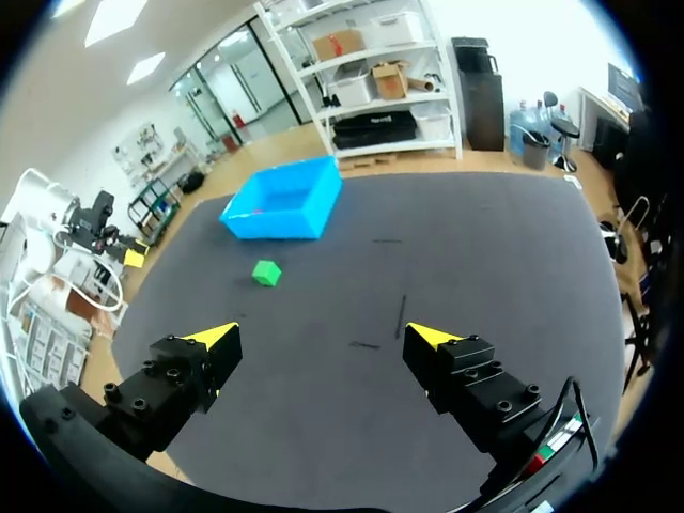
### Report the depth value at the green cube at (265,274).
Somewhere near 35.2 centimeters.

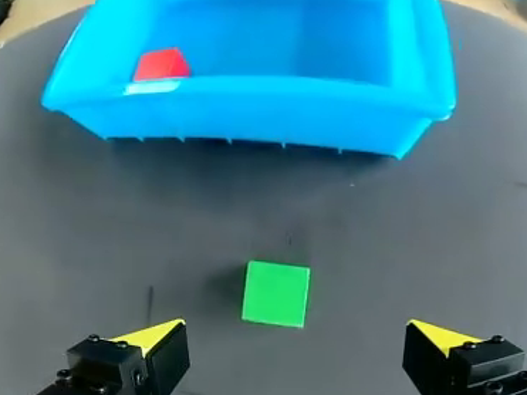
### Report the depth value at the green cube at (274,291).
Somewhere near 14.0 centimeters.

